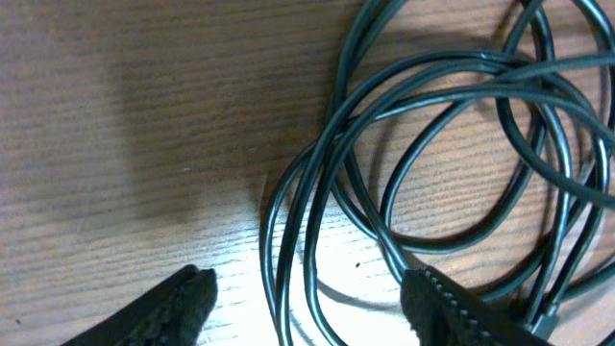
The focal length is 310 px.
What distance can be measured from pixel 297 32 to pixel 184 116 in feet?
0.164

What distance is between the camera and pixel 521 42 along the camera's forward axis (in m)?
0.127

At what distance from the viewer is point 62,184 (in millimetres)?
106

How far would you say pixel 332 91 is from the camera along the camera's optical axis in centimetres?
11.6

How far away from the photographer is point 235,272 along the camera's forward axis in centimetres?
12.4

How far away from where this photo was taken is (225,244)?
0.397 feet

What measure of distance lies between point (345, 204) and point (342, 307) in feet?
0.158

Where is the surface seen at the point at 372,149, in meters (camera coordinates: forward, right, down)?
(0.124, 0.025, -0.010)

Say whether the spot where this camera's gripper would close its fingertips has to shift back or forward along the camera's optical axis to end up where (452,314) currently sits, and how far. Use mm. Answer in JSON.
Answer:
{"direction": "back", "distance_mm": 23}

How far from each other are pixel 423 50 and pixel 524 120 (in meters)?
0.057

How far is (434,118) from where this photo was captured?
123 mm

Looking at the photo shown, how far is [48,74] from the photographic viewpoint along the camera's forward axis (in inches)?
3.91

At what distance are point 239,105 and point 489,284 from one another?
0.141 m

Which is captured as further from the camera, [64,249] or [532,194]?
[532,194]

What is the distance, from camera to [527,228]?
146 mm

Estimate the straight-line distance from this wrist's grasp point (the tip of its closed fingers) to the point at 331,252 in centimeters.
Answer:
3.6

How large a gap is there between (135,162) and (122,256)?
36 mm

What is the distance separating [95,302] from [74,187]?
0.146 ft

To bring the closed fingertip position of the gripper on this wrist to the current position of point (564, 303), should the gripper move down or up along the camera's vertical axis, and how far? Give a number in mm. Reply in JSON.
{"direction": "down", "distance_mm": 33}

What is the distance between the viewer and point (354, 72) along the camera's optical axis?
0.115 meters

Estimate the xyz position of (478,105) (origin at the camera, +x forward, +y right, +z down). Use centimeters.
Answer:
(12.9, 7.0, -2.9)

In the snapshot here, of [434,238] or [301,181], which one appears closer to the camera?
[301,181]

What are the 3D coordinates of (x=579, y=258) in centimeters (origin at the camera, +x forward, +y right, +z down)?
(14.8, 13.0, 4.0)

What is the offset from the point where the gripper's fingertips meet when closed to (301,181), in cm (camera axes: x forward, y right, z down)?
(1.6, -0.2, -3.1)

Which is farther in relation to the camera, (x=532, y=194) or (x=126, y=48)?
(x=532, y=194)
